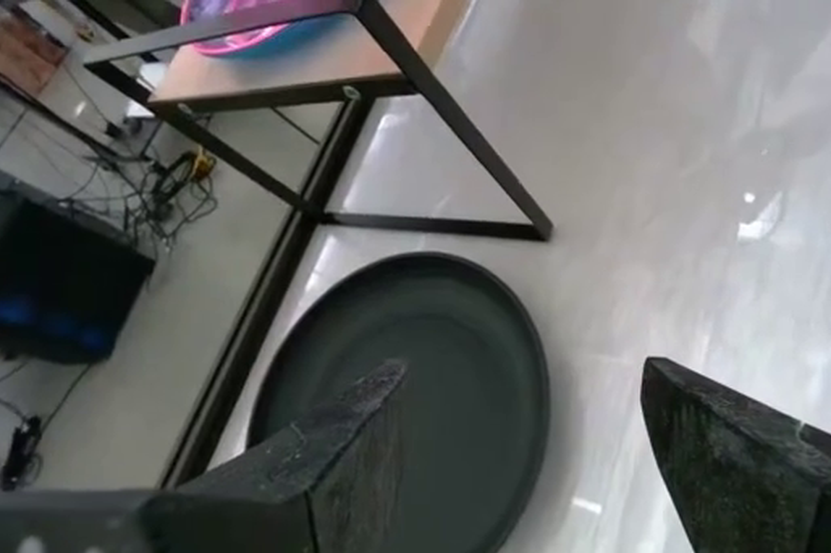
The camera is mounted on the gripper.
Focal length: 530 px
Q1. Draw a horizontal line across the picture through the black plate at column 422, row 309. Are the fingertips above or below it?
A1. below

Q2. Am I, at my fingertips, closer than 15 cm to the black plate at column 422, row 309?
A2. no

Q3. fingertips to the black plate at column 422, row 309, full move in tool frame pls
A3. 5.0 cm left; 6.4 cm down; 20.8 cm forward

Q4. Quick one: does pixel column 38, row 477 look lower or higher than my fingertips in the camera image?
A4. lower

